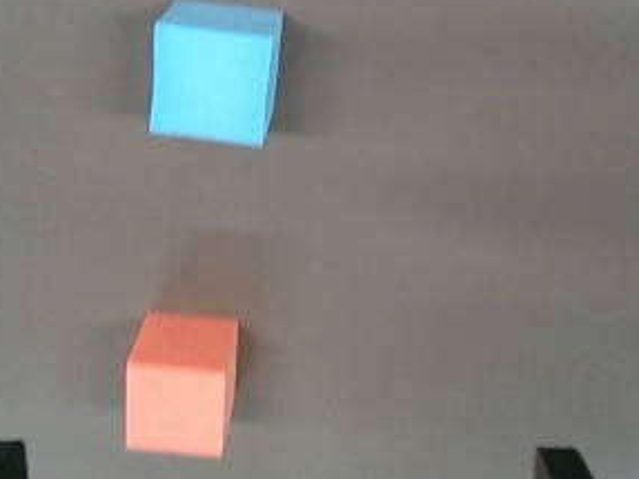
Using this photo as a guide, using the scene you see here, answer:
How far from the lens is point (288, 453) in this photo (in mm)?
630

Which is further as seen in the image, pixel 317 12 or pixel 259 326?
pixel 259 326

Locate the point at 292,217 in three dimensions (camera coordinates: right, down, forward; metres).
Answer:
(-0.016, -0.015, 0.544)

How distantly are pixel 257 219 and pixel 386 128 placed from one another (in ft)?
0.330

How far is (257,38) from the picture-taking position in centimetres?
43.6

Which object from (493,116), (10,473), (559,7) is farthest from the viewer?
(493,116)

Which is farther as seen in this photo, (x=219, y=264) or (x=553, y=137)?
(x=219, y=264)

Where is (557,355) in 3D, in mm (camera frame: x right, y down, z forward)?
(160, 77, 585)

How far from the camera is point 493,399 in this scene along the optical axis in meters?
0.603

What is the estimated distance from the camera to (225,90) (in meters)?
0.447

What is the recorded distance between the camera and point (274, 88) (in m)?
0.491

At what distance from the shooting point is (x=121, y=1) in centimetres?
48.5

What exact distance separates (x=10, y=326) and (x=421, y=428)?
0.948 ft

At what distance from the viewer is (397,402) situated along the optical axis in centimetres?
60.7

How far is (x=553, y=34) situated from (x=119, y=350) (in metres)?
0.348

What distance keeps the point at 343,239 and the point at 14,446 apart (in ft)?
1.322

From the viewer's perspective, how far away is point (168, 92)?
44.9cm

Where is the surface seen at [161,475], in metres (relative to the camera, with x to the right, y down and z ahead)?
(-0.113, 0.168, 0.643)

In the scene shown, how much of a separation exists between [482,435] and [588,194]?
193mm

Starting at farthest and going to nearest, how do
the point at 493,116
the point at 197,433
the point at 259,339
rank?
the point at 259,339 > the point at 197,433 > the point at 493,116

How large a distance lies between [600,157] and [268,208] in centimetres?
20.7

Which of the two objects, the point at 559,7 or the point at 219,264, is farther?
the point at 219,264

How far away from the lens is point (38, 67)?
0.505 m
